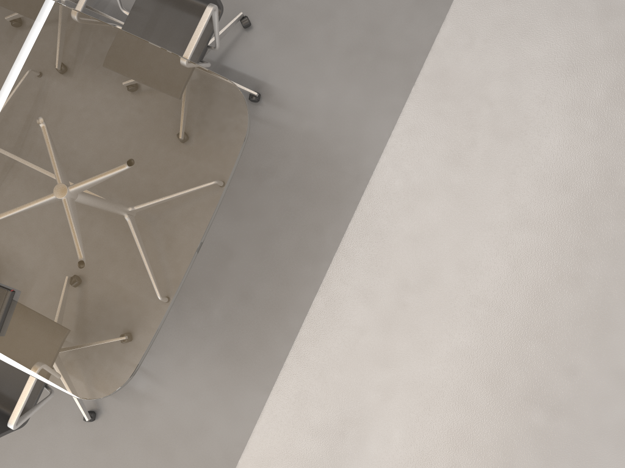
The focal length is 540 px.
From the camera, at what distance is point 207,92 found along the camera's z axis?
205cm

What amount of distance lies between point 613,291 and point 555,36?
123cm

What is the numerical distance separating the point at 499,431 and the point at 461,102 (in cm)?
155

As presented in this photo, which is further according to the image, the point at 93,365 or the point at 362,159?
the point at 362,159

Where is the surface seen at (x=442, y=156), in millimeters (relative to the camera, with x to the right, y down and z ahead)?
(629, -373, 2615)

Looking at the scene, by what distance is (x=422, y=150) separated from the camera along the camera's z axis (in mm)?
2633

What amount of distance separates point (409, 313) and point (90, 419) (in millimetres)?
1650

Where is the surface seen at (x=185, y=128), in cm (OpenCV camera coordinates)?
(-48, -40, 205)

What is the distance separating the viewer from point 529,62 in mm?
2602

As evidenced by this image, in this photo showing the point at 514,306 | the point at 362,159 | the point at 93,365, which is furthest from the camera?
the point at 362,159

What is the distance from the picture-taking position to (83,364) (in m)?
2.01

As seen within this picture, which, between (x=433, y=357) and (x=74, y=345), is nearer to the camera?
(x=74, y=345)

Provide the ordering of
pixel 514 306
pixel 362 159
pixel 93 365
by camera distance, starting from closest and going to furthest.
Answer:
pixel 93 365
pixel 514 306
pixel 362 159

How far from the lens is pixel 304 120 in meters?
2.73

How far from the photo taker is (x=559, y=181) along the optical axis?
8.27 ft

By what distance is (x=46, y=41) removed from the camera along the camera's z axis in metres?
2.18

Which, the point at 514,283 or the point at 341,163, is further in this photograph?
the point at 341,163

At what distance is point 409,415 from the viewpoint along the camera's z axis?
8.22 ft

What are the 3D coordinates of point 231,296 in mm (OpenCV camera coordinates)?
(-402, 311, 2690)

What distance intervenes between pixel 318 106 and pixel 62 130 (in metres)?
1.20

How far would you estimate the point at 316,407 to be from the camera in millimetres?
2573

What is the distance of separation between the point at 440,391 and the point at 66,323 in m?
1.64

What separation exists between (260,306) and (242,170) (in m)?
0.70
